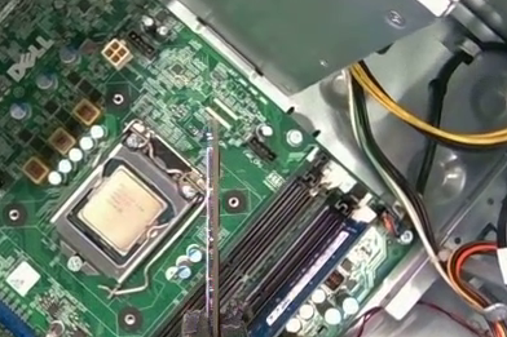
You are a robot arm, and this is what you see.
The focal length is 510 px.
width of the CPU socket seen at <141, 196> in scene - 6.7 cm
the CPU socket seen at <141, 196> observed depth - 24.3 cm
